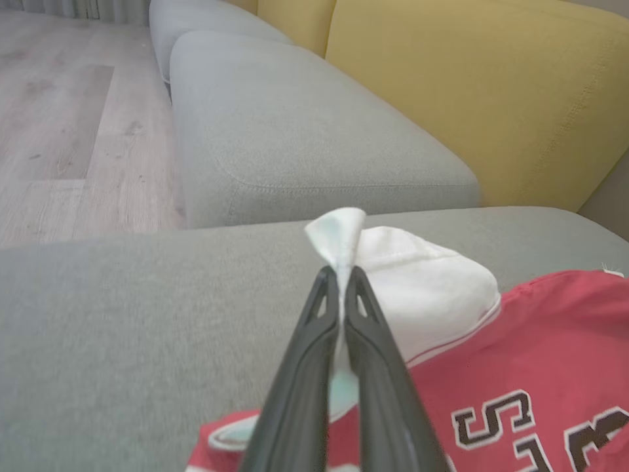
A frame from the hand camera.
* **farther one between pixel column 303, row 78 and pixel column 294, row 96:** Pixel column 303, row 78
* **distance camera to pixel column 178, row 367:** 19 centimetres
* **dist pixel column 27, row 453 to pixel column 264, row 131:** 50 centimetres
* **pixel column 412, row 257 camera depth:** 13 centimetres
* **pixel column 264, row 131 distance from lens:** 56 centimetres
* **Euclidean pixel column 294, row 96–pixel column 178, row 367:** 65 centimetres
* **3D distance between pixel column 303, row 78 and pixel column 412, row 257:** 84 centimetres
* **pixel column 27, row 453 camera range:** 15 centimetres
